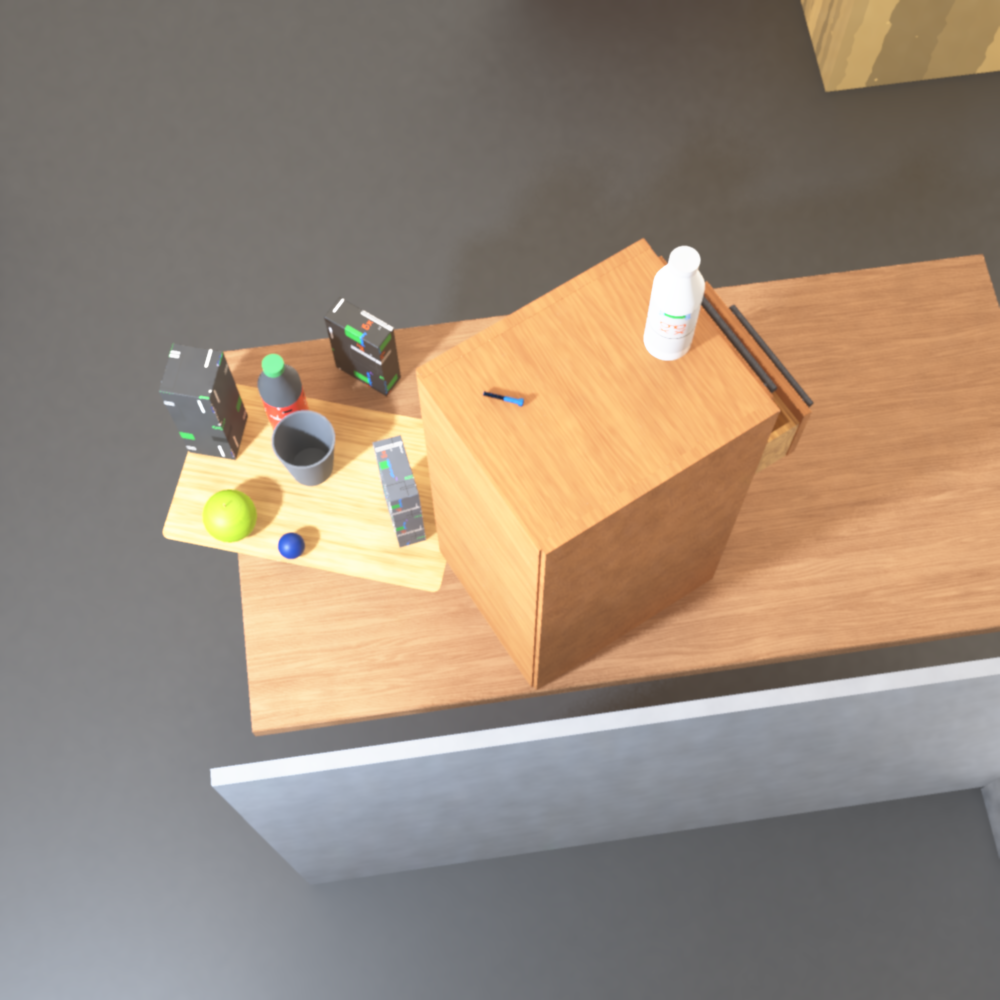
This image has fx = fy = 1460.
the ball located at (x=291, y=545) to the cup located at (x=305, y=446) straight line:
17 centimetres
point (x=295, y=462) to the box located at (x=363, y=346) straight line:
21 centimetres
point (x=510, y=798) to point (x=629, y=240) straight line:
139 centimetres
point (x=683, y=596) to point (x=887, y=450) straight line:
39 centimetres
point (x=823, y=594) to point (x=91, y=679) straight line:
137 centimetres
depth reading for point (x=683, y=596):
210 centimetres
